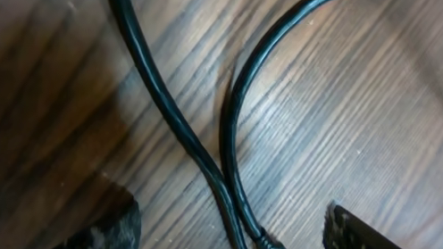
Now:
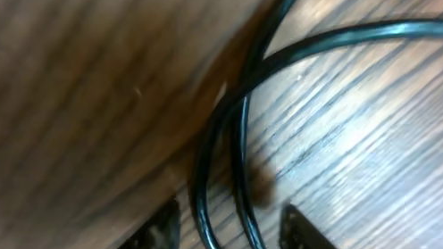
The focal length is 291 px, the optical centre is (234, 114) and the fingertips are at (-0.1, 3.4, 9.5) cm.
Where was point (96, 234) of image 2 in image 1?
[42, 193]
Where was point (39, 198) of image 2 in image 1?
out of view
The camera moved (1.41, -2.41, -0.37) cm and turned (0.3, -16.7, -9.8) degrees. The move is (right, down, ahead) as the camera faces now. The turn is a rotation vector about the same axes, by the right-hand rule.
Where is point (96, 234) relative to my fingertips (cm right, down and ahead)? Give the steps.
Match in image 1: (42, 193)
Lens distortion: small
Corrected for the turn = (42, 193) rotated by (-0.3, 16.7, 9.8) degrees = (137, 161)
Parallax in y = 161 − 234 = -73 px
Pixels from centre = 161 − 114 = 47 px
Depth = (focal length × move down − pixels from centre × move ahead) / parallax = (291 × (-2.41) − 47 × (-0.37)) / (-73) = (-701.31 − (-17.39)) / (-73) = -683.92 / (-73) = 9.4 cm
Right of the camera = (x − centre x) × depth / focal length = (96 − 234) × 9.4 / 291 = -4.5 cm
Down from the camera = (y − centre y) × depth / focal length = (234 − 114) × 9.4 / 291 = 3.9 cm
From the fingertips = (right, down, depth) − fingertips = (-4.5, 3.9, 9.4) − (-0.1, 3.4, 9.5) = (-4.4, 0.5, -0.1) cm
Between the fingers? maybe
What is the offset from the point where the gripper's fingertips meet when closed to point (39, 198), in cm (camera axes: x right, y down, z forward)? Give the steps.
Match in image 1: out of view, so can't triangulate
Depth ≈ 8.8 cm
Right of the camera = (x − centre x) × depth / focal length = (39 − 234) × 8.8 / 291 = -5.9 cm
Down from the camera = (y − centre y) × depth / focal length = (198 − 114) × 8.8 / 291 = 2.5 cm
From the fingertips = (right, down, depth) − fingertips = (-5.9, 2.5, 8.8) − (-0.1, 3.4, 9.5) = (-5.8, -0.9, -0.7) cm
Between the fingers? no
